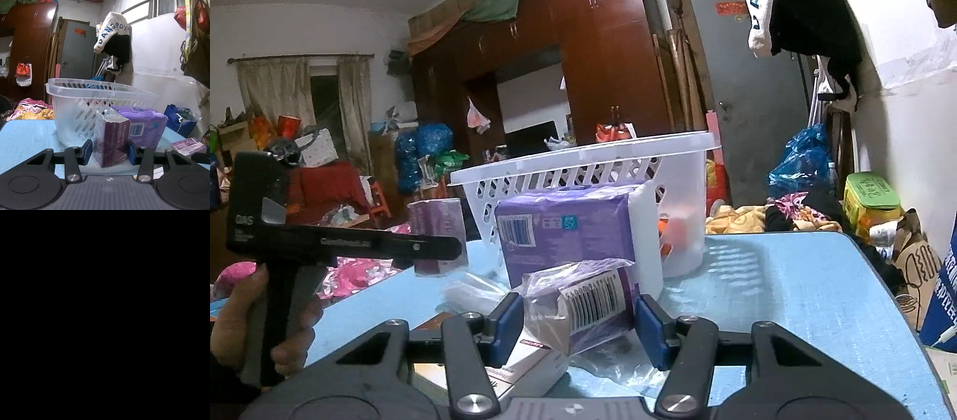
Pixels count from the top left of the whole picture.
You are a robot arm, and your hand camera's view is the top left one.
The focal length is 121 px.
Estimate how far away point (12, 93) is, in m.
1.791
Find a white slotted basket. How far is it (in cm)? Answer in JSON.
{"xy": [82, 103], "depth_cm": 21.1}
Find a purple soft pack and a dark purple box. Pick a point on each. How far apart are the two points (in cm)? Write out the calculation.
Purple soft pack: at (142, 124), depth ≈ 21.1 cm
Dark purple box: at (110, 142), depth ≈ 13.1 cm
Gap across the image ≈ 6.1 cm
Depth gap = 21.1 − 13.1 = 8.0 cm
Straight-line distance = √(gap across the image² + depth gap²) = √(6.1² + 8.0²) = 10.1 cm
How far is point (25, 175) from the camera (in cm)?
4.9
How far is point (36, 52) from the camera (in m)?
1.753
